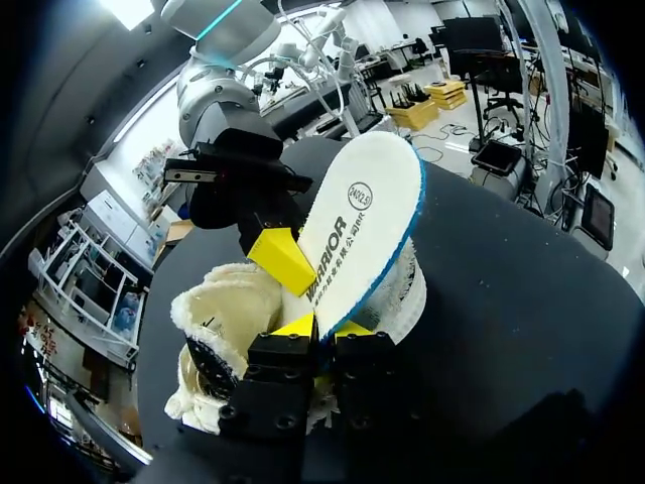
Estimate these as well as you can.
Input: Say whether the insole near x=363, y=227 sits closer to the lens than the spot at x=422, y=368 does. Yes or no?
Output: Yes.
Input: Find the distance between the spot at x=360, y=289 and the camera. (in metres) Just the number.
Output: 0.082
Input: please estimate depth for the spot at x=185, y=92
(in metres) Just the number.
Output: 0.165
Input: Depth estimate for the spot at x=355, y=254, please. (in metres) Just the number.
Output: 0.086
